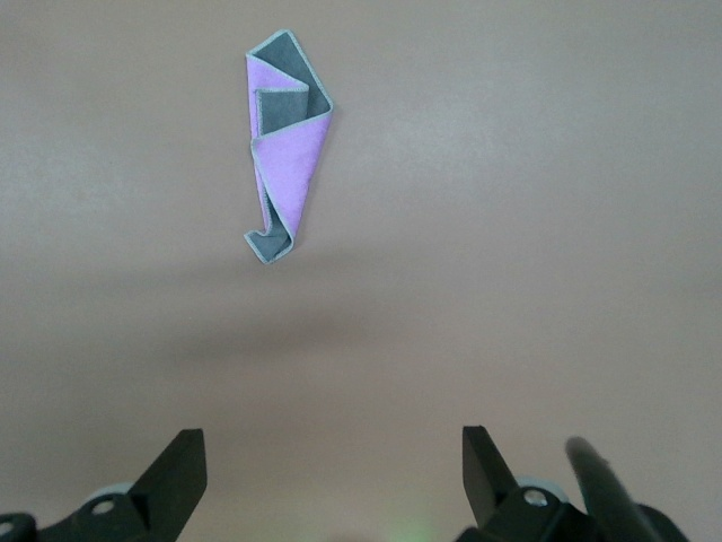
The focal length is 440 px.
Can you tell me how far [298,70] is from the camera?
548mm

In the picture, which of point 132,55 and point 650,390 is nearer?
point 132,55

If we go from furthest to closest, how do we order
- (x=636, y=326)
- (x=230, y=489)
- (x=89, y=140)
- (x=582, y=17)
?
(x=230, y=489) > (x=636, y=326) > (x=89, y=140) > (x=582, y=17)

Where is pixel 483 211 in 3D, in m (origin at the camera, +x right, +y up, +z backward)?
(0.159, 0.081, -0.579)

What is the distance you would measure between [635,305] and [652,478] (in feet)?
0.90

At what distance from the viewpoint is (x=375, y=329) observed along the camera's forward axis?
0.61 m

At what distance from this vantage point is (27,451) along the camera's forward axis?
25.63 inches

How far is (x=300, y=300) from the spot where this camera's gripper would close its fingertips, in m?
0.45

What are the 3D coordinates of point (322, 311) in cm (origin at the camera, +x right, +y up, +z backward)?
(-5.8, -5.3, -60.7)

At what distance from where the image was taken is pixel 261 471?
65.3 centimetres

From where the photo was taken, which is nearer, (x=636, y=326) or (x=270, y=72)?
(x=270, y=72)

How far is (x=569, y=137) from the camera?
560 millimetres

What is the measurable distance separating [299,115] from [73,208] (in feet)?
1.08

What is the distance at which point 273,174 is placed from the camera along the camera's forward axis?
56.0 centimetres

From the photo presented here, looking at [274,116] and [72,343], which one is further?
[72,343]

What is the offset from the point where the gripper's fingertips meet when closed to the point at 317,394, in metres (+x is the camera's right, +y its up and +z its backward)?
(-0.056, -0.116, -0.466)

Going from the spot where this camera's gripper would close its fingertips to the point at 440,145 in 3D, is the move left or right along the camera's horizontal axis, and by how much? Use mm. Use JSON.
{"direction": "right", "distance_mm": 110}

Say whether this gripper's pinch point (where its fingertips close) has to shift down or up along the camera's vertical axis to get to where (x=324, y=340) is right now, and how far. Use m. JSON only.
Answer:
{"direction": "down", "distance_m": 0.035}

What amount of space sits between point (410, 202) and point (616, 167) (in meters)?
0.27

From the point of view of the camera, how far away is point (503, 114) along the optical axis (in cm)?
55.6

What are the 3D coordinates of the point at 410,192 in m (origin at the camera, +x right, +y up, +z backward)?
(0.061, 0.106, -0.576)

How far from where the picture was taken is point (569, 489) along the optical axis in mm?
654

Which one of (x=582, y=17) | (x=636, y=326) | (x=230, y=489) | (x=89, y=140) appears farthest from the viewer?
(x=230, y=489)

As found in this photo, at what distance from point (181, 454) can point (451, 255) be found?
496mm

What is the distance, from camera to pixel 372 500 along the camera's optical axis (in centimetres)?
66.1

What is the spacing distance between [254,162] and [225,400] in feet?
1.12

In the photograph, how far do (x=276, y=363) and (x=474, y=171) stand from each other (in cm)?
37.8
